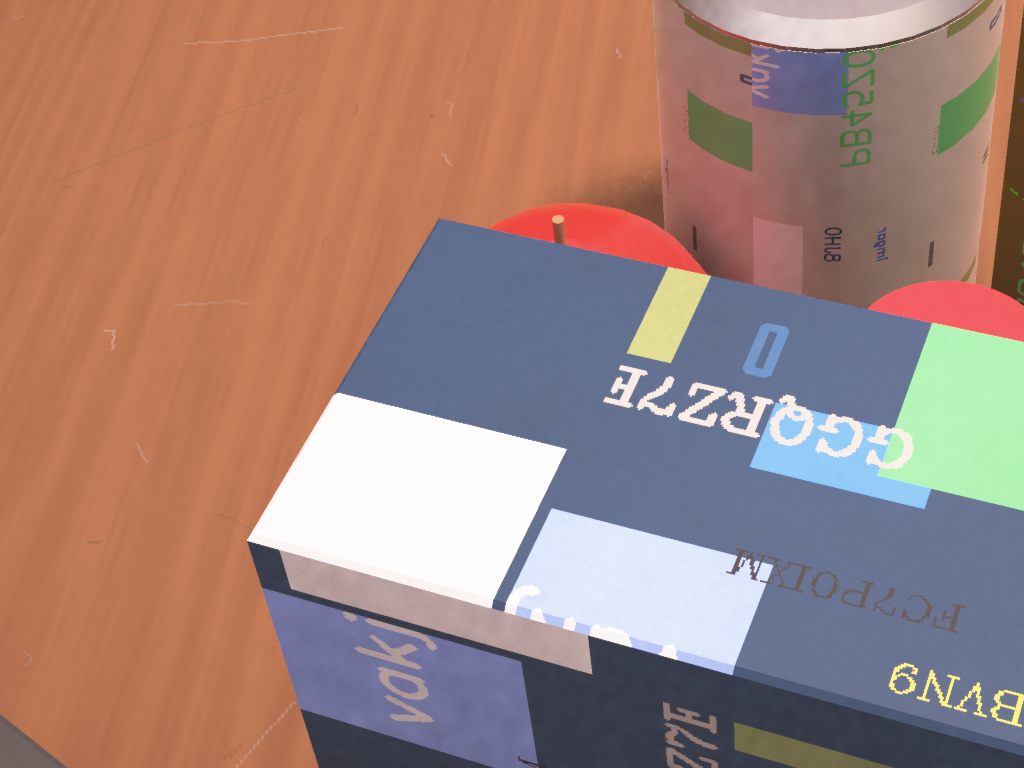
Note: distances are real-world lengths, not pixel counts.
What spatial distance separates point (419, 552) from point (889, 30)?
0.635 feet

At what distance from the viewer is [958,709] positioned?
8.65 inches

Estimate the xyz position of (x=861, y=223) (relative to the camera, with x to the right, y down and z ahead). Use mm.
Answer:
(74, -34, 426)

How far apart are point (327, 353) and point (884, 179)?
0.15 m

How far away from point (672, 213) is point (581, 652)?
0.774 ft

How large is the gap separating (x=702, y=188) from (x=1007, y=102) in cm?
13.7

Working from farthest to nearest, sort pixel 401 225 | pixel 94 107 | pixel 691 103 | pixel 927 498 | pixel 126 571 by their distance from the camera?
pixel 94 107, pixel 401 225, pixel 126 571, pixel 691 103, pixel 927 498

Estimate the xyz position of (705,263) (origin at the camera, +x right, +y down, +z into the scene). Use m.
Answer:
(0.044, -0.027, 0.453)

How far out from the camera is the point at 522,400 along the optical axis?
0.26 meters

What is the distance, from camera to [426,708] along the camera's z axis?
26.0 cm

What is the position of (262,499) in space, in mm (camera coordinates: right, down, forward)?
(-58, 27, 467)

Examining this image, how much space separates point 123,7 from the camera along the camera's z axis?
0.60 meters

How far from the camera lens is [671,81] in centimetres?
42.6

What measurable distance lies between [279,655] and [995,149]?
23.0 cm

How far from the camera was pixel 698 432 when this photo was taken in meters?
0.25

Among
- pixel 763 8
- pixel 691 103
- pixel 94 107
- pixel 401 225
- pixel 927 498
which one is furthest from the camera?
pixel 94 107

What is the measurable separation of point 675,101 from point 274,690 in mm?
153

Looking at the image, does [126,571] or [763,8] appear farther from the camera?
[126,571]

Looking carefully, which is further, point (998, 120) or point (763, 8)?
point (998, 120)

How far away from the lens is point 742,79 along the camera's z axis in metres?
0.40

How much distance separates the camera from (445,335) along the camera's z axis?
0.870ft

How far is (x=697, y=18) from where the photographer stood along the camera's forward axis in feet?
1.32

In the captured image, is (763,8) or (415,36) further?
(415,36)
